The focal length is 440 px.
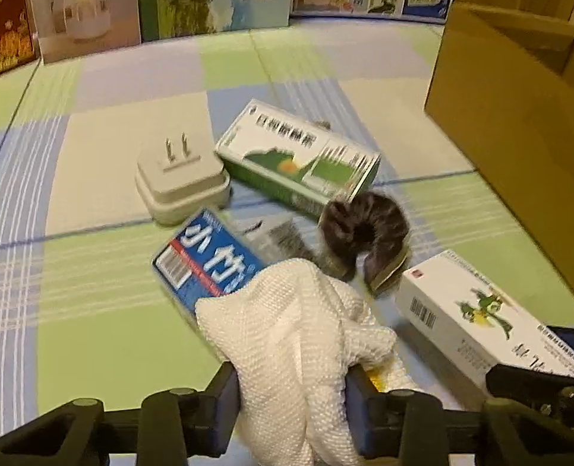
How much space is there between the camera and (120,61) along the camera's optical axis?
1.584ft

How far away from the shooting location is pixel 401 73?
1.644ft

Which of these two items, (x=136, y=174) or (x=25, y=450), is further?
(x=136, y=174)

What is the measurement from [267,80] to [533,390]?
40.5cm

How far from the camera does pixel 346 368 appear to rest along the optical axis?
13.4cm

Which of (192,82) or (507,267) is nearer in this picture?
(507,267)

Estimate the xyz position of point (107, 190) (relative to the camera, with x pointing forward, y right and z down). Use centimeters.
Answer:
(33.3, -14.3, -3.6)

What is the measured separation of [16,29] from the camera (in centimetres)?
43.8

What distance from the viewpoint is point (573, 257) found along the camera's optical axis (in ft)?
0.937

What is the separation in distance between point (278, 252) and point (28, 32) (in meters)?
0.457

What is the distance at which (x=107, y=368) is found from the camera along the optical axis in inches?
9.19

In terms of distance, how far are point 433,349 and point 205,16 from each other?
47.9 cm

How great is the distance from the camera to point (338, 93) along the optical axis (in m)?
0.454

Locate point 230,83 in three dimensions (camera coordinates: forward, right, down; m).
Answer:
(0.451, -0.060, -0.159)

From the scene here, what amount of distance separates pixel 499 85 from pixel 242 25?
1.165 feet

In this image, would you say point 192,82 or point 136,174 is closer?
point 136,174

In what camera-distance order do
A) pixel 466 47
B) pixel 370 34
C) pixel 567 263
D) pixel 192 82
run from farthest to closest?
pixel 370 34 > pixel 192 82 > pixel 466 47 > pixel 567 263

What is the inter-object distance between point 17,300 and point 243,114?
21.6cm

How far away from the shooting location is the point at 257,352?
0.449 ft

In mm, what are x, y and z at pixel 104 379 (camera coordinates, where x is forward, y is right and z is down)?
(229, -105, 82)

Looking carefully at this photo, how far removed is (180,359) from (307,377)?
0.438 ft

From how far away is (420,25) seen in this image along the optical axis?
2.077 feet

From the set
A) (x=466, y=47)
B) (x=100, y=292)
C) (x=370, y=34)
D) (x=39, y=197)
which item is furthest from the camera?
(x=370, y=34)
